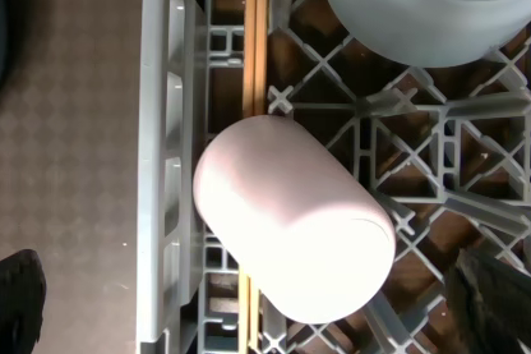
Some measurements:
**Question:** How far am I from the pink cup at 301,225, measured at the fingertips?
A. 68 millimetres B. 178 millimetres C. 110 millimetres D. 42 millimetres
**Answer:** A. 68 millimetres

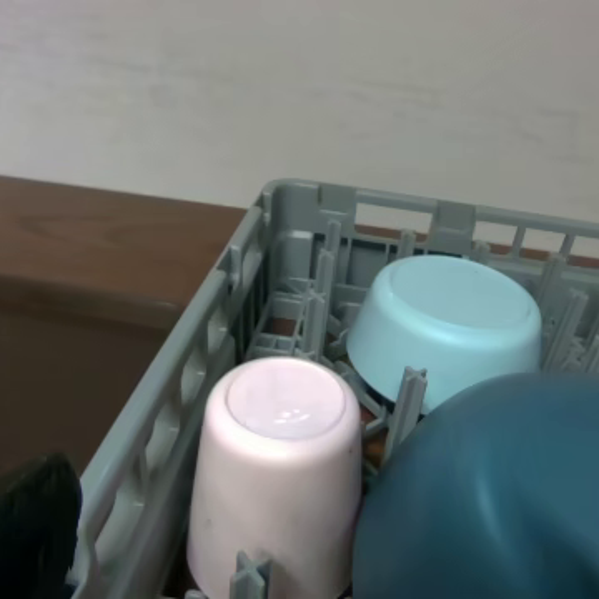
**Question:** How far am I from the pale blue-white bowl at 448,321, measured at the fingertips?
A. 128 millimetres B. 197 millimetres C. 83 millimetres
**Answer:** B. 197 millimetres

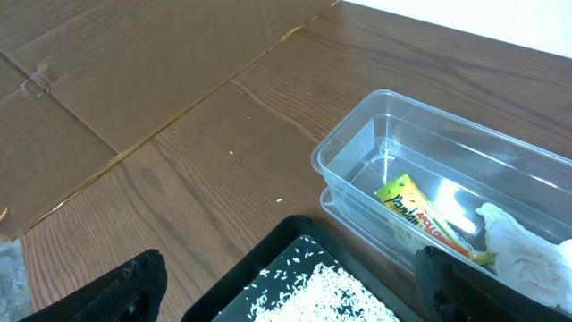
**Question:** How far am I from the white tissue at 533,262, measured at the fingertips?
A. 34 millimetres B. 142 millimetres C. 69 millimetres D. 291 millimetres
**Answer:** D. 291 millimetres

